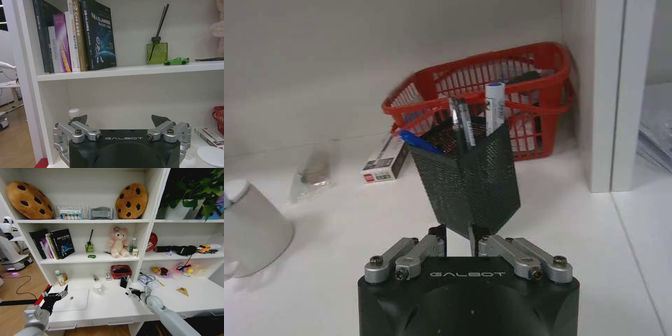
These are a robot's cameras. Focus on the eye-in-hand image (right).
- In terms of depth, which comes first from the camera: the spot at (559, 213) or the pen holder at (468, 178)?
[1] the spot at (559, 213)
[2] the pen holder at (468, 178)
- 2
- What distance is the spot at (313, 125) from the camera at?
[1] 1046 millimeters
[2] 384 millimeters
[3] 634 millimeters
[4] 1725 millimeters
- 3
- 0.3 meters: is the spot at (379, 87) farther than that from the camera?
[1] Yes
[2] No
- 1
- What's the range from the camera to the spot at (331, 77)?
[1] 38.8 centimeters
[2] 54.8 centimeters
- 2
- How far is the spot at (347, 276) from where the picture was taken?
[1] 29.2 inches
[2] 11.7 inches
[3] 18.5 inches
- 2
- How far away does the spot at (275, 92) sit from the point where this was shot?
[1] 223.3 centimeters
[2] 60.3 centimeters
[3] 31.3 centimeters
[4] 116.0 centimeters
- 2
